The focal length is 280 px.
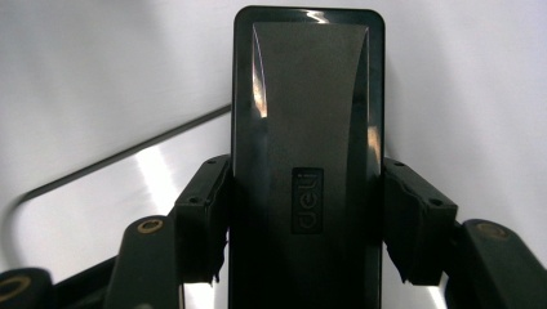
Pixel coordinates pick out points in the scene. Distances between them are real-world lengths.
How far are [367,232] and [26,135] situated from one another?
140 mm

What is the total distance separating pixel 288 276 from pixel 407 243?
3.2cm

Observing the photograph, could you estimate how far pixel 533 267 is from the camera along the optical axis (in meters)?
0.05

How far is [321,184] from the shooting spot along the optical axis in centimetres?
7.6

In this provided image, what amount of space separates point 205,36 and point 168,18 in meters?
0.02

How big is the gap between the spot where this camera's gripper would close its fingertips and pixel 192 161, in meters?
0.04

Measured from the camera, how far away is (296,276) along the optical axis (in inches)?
2.98

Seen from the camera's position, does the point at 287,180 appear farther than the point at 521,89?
No

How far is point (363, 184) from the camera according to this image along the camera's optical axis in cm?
7.7

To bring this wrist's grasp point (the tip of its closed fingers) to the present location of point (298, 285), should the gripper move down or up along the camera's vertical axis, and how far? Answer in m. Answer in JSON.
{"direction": "down", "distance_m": 0.027}

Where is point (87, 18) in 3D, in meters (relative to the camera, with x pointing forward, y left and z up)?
(0.120, 0.080, 0.059)

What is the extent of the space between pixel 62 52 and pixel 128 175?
61 mm

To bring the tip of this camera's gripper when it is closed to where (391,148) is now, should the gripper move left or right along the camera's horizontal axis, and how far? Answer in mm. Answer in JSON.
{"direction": "right", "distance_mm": 42}

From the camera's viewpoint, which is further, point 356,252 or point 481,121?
point 481,121

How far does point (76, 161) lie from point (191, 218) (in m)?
0.09

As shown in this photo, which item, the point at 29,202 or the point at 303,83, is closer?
the point at 303,83

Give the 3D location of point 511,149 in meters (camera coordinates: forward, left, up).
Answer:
(0.120, -0.104, 0.002)

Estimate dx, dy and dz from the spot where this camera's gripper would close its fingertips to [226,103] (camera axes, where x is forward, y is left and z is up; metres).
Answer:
(0.007, 0.029, 0.030)

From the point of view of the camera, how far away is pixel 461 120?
0.12m

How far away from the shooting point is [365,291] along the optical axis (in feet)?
0.25

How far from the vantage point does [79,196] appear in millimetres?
116

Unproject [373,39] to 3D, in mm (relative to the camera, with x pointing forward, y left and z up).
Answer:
(78, -28, 33)

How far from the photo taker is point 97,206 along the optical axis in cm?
11.6

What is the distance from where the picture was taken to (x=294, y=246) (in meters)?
0.08

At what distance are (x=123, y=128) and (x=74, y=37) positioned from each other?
4.5 cm
